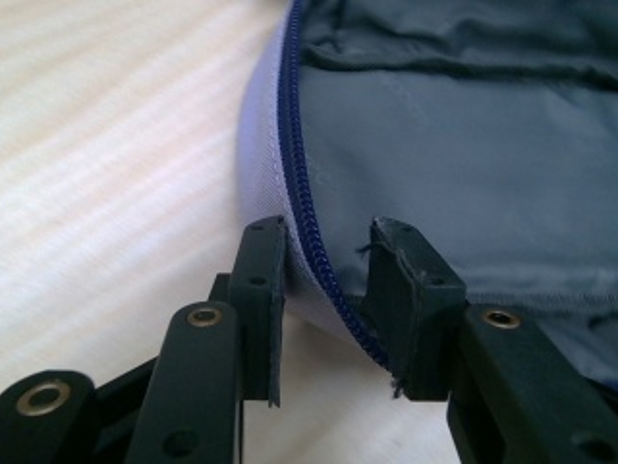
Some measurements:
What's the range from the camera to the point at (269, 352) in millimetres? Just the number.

77

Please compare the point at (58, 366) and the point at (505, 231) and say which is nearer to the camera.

point at (58, 366)

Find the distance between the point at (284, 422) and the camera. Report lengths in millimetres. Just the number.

117

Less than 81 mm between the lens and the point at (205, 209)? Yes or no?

No

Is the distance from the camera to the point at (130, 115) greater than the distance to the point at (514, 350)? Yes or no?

Yes

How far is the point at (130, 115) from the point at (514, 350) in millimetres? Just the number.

137

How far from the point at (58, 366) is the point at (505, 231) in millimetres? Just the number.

138

